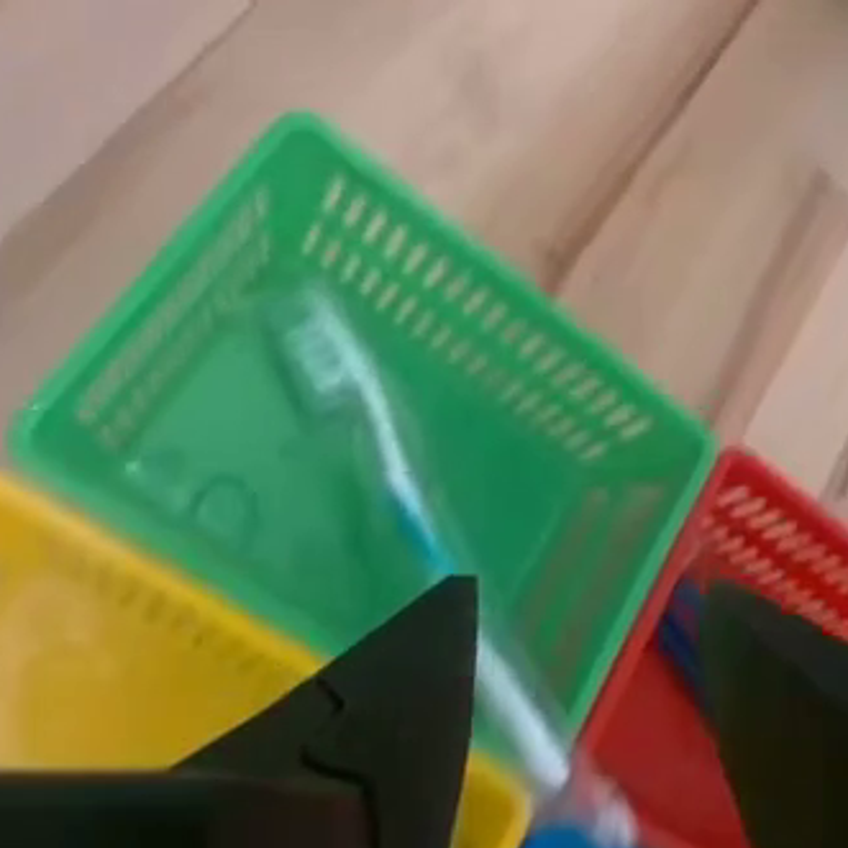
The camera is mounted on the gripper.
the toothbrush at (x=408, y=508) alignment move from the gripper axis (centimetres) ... left 4.5 and down 3.8
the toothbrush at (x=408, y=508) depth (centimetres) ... 23.7
